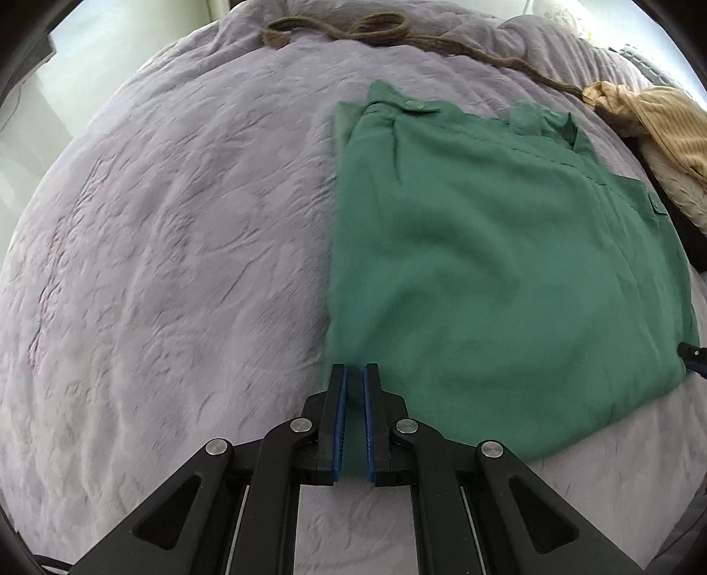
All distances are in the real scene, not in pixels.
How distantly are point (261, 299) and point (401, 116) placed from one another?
0.17 m

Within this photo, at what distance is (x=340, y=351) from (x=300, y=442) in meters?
0.06

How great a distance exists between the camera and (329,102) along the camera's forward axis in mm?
211

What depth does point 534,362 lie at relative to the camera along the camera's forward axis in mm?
132

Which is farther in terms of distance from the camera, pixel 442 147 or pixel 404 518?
pixel 442 147

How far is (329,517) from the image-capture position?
0.357 feet

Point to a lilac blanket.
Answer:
[168,230]

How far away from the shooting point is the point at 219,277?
5.79 inches

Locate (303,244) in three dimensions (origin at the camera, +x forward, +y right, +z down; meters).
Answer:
(0.155, -0.029, -0.032)

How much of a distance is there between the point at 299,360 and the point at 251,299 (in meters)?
0.04

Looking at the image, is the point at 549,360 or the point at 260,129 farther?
the point at 260,129

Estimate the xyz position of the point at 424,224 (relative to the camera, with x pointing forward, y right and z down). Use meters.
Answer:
(0.145, 0.039, -0.042)

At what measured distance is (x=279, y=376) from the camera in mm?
131

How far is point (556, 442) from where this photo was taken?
0.407 ft

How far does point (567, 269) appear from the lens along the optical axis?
0.15 meters

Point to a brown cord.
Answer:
[397,37]

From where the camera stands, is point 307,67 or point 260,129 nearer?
point 260,129

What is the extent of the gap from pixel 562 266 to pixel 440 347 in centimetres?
11.6

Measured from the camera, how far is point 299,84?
0.23 metres

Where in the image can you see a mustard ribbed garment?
(653, 115)
